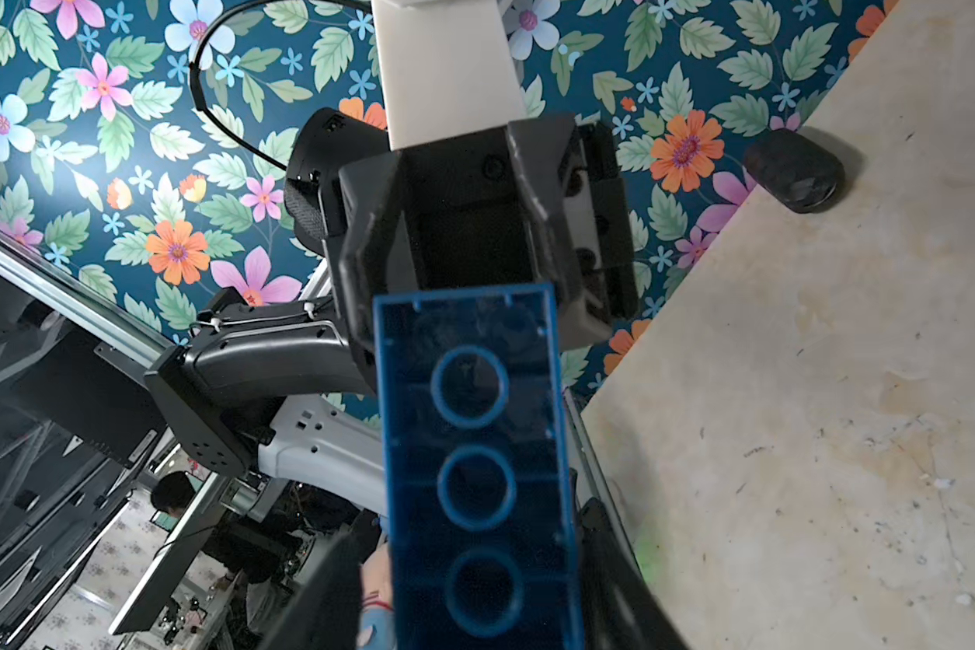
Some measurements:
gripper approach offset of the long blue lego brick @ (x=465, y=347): 1.3 cm.
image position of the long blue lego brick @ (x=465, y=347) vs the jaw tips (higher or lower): Higher.
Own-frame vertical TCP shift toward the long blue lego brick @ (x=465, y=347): Up.
